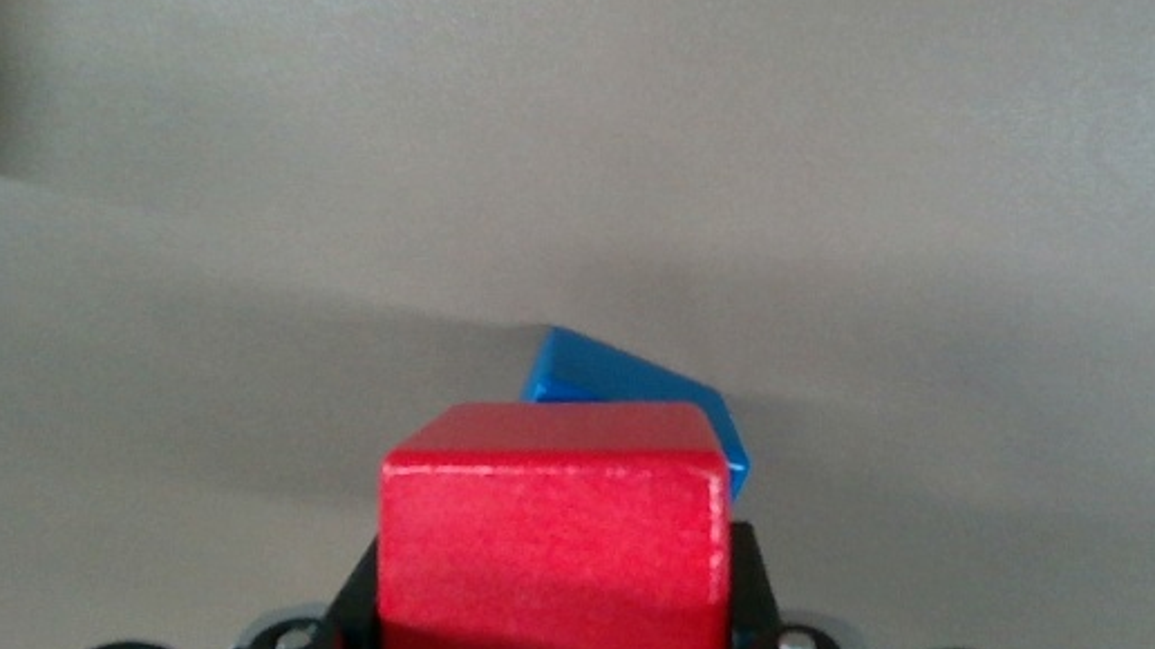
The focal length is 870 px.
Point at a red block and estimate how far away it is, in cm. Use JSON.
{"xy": [553, 540], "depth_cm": 12.2}
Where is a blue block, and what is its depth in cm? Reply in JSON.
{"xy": [578, 368], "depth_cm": 20.8}
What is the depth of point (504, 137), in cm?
22.4
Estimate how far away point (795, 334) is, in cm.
23.4
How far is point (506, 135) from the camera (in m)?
0.224
